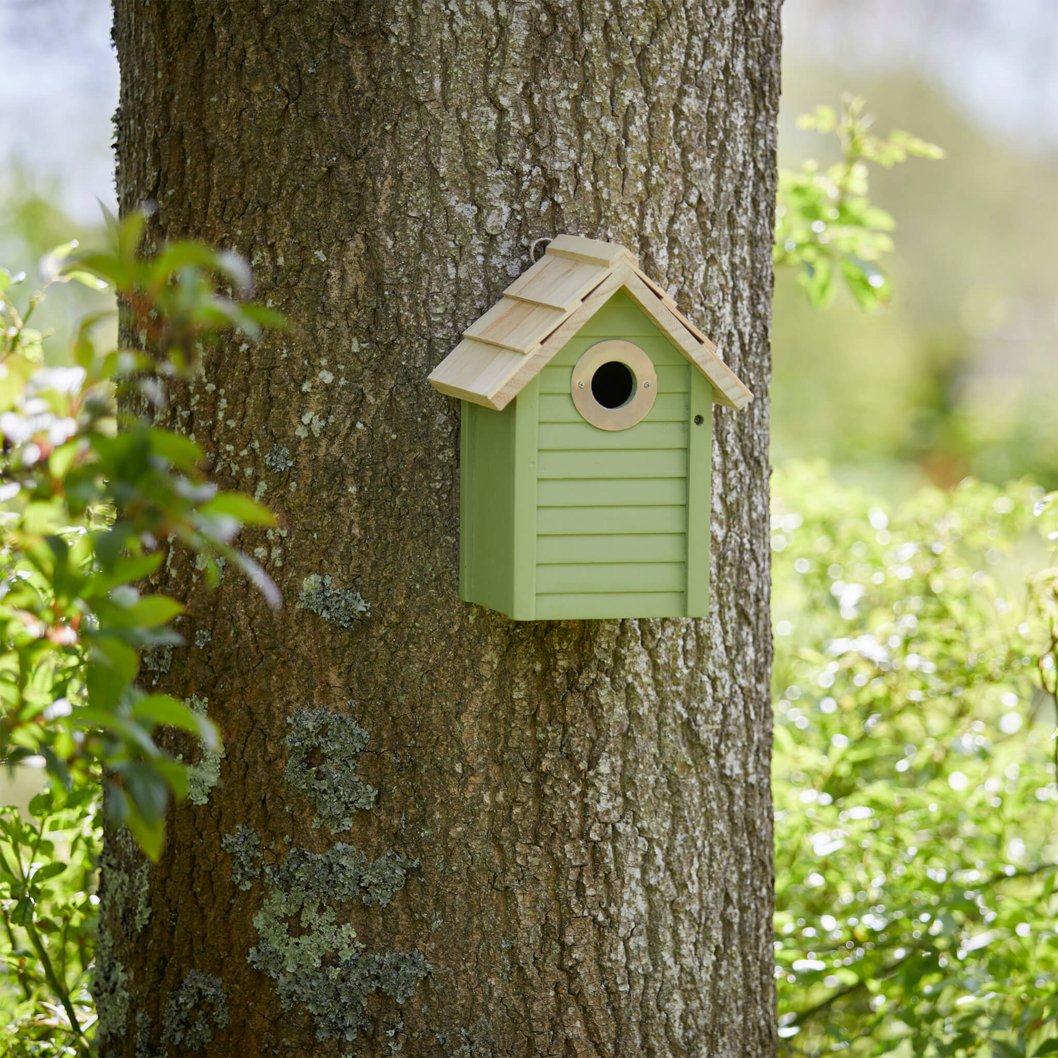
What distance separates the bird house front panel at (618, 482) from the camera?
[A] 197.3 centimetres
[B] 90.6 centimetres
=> B
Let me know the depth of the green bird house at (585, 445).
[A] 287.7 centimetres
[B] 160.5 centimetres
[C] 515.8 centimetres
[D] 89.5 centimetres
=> D
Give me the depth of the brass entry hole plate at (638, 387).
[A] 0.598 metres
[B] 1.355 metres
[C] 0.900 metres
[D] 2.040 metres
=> C
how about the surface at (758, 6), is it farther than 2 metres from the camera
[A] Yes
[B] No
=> B
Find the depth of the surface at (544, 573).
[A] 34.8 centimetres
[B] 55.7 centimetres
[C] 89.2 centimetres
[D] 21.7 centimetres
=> C
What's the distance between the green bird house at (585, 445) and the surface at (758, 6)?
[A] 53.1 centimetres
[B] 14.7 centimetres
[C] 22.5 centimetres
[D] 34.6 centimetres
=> D
